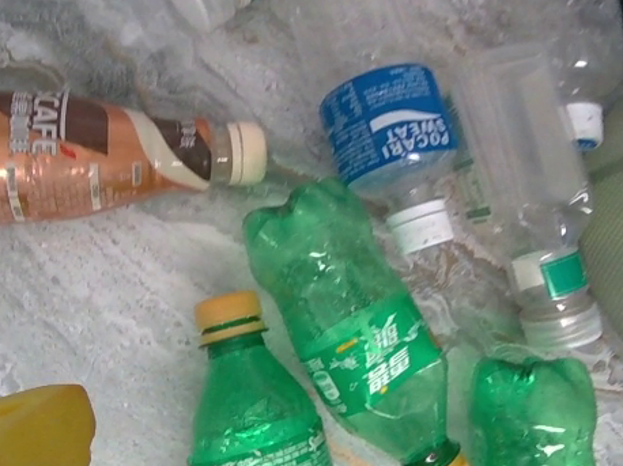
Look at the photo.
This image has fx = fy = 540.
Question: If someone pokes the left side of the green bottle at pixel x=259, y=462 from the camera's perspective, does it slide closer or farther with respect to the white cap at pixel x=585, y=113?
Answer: Closer

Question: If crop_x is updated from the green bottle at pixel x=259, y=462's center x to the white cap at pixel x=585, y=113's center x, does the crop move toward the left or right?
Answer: Right

